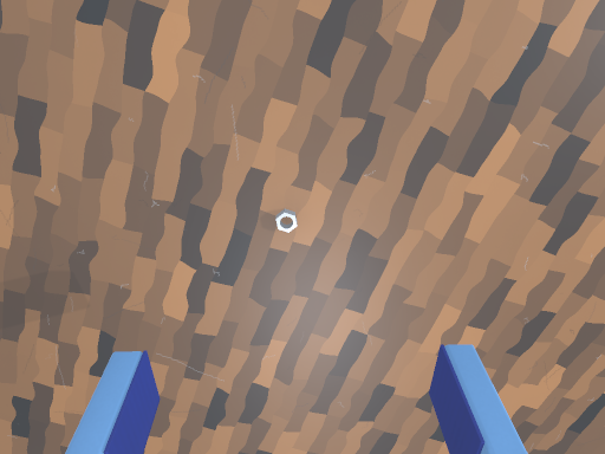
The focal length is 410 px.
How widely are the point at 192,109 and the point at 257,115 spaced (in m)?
0.029

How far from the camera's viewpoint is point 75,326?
232 mm

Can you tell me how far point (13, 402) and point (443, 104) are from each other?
0.301 metres

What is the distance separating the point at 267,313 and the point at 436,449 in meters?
0.158

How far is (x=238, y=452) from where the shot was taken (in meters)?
0.277

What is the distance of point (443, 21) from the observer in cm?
17.0

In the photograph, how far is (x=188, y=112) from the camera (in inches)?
7.25

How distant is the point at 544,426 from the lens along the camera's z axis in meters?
0.270

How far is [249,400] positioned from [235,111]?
176mm

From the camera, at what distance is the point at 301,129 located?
0.188m

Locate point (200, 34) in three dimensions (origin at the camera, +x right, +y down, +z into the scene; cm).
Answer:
(-4.2, -8.0, 17.1)

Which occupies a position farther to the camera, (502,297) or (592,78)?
(502,297)

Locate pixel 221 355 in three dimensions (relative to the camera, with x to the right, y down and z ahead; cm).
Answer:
(-4.8, 7.5, 24.2)

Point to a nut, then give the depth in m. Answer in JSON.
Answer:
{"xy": [284, 226], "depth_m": 0.204}

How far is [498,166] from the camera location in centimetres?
19.6

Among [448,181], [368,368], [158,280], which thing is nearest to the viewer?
[448,181]

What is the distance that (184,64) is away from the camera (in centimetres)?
17.6

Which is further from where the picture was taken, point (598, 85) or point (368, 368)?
point (368, 368)
